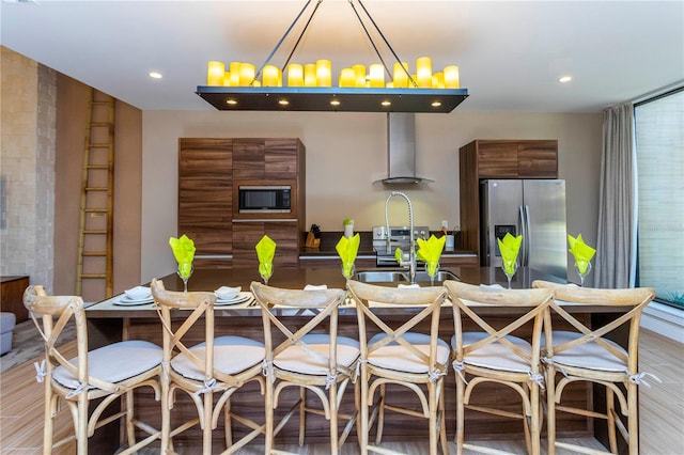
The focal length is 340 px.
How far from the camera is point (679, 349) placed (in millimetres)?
3334

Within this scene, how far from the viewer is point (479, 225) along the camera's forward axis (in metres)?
4.09

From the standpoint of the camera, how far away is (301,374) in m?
1.53

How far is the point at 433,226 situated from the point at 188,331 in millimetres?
3449

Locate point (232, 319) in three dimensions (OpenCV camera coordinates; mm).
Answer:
(-620, 523, 1929)

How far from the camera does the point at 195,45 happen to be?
2.75 metres

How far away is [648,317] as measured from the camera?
391cm

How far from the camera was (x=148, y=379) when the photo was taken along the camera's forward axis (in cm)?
160

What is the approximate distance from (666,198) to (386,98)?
3809mm

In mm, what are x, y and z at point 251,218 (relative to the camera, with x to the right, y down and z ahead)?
(-1040, -105, 3924)

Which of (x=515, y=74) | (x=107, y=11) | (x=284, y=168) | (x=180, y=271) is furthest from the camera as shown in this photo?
(x=284, y=168)

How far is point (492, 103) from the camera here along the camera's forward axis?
421cm

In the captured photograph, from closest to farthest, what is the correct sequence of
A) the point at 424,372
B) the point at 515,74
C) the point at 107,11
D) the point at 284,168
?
1. the point at 424,372
2. the point at 107,11
3. the point at 515,74
4. the point at 284,168

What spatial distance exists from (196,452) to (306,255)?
226cm

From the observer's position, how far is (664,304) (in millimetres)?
3840

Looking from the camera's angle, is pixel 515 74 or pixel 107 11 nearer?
pixel 107 11

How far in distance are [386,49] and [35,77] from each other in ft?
14.7

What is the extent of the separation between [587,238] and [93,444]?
5.53 m

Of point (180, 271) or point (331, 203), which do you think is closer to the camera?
point (180, 271)

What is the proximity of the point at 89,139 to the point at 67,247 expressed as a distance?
1468 millimetres

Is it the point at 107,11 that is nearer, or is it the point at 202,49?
the point at 107,11

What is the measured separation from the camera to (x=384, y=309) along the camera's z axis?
166 centimetres

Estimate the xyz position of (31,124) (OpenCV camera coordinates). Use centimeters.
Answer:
(-388, -129, 426)
